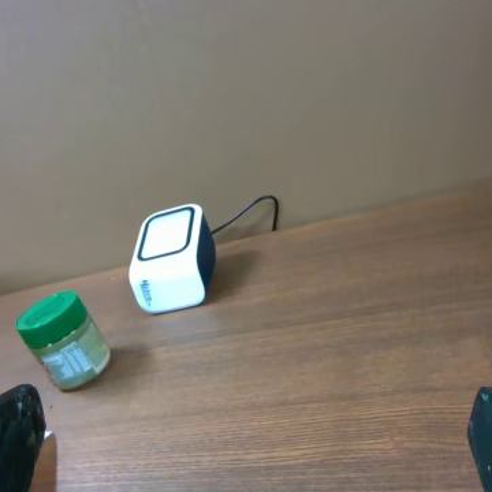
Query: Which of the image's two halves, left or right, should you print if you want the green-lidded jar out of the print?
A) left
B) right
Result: B)
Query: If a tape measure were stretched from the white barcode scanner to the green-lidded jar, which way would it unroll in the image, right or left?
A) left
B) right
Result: A)
